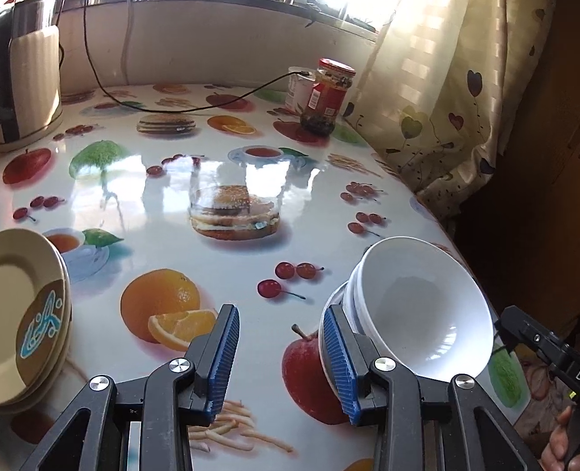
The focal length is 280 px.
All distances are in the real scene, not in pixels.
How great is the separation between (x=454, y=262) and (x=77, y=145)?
1.499 feet

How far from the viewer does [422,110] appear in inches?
19.64

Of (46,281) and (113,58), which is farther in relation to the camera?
(113,58)

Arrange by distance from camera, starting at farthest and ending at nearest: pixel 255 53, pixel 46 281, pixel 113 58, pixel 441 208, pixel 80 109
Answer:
pixel 441 208 > pixel 255 53 > pixel 113 58 > pixel 80 109 > pixel 46 281

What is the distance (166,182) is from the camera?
0.28 meters

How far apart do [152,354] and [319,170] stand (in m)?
0.32

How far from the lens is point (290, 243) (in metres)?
0.27

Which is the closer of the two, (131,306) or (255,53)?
(131,306)

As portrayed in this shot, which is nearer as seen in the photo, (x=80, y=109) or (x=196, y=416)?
(x=196, y=416)

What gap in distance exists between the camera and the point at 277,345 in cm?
19.6

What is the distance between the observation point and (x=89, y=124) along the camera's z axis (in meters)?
0.32

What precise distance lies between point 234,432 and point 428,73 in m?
0.65

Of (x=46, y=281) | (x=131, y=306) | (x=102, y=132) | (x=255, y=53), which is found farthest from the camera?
(x=255, y=53)

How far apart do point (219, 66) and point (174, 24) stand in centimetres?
14.8

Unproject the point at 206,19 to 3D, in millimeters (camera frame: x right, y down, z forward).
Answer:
(-167, -451, 419)

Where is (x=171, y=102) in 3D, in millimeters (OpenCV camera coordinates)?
(-214, -247, 428)

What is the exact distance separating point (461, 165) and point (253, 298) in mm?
621

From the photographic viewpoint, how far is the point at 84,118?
332mm

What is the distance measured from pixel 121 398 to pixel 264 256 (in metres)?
0.20

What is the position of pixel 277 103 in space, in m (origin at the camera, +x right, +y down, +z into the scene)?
(-0.024, -0.284, 0.540)

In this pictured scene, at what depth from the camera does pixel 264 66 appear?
0.55 metres

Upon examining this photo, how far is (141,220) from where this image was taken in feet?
0.77

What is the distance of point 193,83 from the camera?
521 millimetres
